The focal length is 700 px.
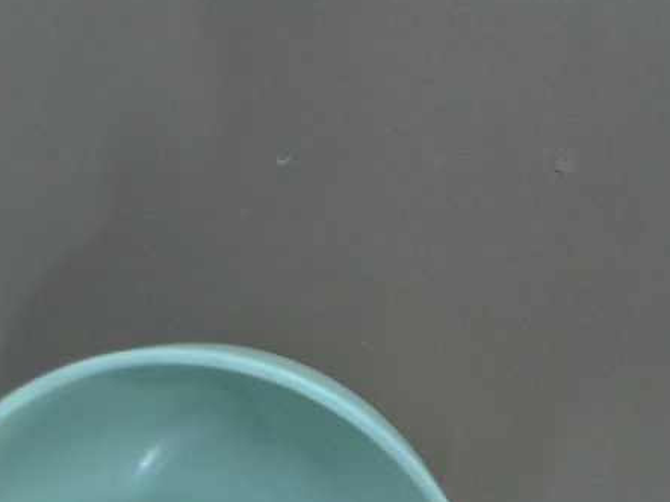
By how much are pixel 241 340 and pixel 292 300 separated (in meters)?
0.019

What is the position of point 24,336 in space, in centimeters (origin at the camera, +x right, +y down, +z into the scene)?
(-9.1, 2.5, 21.0)

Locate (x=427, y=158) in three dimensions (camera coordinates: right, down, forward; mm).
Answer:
(26, -26, 192)

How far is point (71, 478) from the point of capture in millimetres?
199

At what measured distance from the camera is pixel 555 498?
0.201 meters

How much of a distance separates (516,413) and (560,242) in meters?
0.050

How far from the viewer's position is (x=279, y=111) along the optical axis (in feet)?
0.638

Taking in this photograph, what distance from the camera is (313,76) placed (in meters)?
0.192

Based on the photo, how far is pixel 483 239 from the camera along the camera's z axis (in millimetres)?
194

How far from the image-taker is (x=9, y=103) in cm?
20.1

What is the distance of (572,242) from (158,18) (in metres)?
0.131

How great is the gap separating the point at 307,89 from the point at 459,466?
115mm

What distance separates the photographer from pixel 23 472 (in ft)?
0.635

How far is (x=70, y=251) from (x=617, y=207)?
0.510 ft

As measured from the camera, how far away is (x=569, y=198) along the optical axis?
0.190 m

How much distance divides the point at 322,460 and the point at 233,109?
0.334 ft

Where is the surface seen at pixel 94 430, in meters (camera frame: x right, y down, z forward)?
(-0.066, 0.049, 0.197)

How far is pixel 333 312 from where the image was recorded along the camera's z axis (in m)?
0.200
